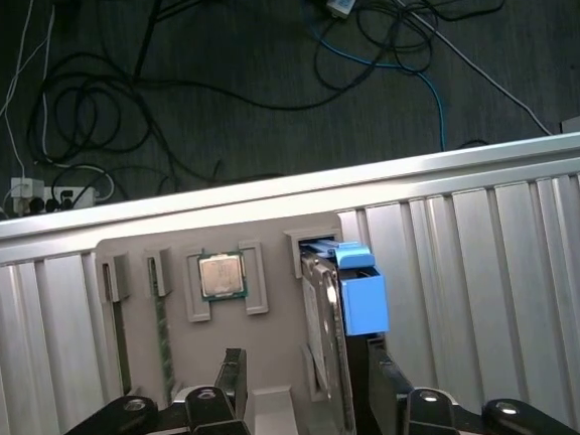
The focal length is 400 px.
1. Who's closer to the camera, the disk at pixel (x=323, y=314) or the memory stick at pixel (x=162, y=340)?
The disk
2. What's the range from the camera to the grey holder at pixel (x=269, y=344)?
33.1 centimeters
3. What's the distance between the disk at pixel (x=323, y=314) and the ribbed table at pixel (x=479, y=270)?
20.6 centimeters
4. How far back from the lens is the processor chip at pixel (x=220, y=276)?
31.9 centimeters
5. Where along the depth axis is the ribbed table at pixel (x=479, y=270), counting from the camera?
35.2 centimeters
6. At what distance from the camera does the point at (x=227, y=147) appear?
112.6 centimeters
